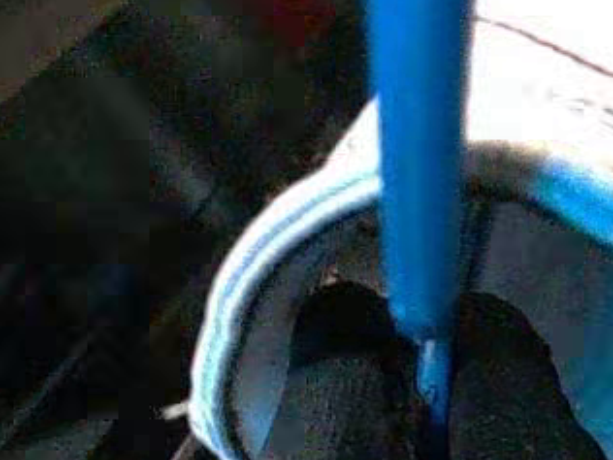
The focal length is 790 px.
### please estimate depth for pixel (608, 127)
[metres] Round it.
Roughly 0.07 m.

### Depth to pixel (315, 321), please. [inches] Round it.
Roughly 3 in.

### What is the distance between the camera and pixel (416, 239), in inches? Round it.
Roughly 3 in.

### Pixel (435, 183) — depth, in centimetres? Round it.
Roughly 6 cm.

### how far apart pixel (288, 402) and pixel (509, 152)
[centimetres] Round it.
Roughly 3 cm.

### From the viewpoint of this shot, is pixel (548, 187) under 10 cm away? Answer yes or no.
Yes.

